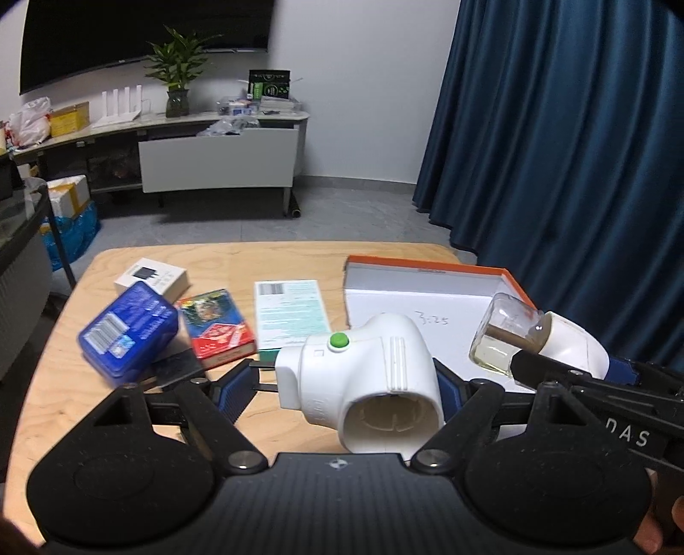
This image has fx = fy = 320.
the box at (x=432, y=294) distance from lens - 0.403 meters
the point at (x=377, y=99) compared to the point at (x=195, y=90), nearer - The point at (x=195, y=90)
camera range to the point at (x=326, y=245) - 0.468 meters
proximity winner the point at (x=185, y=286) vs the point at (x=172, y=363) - The point at (x=172, y=363)
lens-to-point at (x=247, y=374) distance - 0.127 meters
